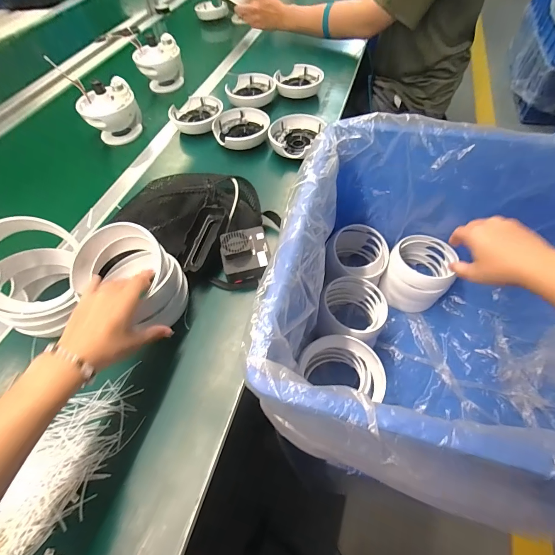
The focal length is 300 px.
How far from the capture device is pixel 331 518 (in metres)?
0.84

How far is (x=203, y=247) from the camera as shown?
1.572 ft

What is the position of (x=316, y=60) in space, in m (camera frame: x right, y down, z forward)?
(0.126, -0.705, 0.983)

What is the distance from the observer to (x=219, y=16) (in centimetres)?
119.8

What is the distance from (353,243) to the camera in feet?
2.13

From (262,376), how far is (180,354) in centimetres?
18.4

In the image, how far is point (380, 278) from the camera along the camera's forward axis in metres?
0.60

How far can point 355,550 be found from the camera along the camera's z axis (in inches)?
32.33

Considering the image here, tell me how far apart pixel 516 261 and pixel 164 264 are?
0.38 meters

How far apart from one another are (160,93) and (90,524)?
0.98 m

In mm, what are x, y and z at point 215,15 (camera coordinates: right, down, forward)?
(-242, -1030, 1189)

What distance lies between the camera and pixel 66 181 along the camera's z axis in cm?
103.4

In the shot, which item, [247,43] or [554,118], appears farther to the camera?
[554,118]

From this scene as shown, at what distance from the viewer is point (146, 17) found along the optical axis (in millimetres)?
1270

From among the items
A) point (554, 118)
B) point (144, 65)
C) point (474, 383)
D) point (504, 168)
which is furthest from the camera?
point (554, 118)

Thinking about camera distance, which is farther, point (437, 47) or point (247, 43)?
point (247, 43)

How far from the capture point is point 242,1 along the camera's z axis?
0.92 metres

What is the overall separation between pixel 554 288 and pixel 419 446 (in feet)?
0.62

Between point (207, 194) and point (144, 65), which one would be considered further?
point (144, 65)

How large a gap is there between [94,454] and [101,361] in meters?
0.13

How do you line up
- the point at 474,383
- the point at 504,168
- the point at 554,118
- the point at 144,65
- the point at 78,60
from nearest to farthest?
the point at 504,168
the point at 474,383
the point at 144,65
the point at 78,60
the point at 554,118

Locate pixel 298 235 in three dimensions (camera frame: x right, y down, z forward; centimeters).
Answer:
(2.4, -4.7, 33.6)

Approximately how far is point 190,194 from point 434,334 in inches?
19.65
